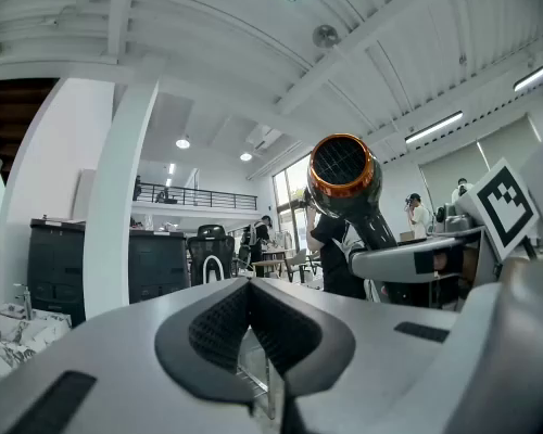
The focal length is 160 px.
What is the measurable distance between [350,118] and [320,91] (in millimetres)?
836

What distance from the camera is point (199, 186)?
6.304m

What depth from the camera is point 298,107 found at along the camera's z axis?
1964mm

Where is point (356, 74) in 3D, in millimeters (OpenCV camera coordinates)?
(1079, -1646, 1451)

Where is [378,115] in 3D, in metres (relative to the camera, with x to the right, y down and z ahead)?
(1.806, -1.592, 2.194)

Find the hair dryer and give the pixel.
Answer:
(343,177)

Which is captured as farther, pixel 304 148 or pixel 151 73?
pixel 304 148

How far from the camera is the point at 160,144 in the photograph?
5.104 metres

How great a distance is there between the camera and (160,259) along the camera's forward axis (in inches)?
43.37

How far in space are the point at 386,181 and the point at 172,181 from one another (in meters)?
7.724

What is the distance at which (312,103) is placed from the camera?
6.275 feet

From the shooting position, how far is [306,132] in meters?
2.175

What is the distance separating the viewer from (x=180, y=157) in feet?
18.736

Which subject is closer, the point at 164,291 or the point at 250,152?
the point at 164,291

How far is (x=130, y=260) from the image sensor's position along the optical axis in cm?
94.0

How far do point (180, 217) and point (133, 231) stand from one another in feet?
17.330

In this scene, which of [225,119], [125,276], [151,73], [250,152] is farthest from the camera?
[250,152]

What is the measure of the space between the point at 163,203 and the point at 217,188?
2.405 meters
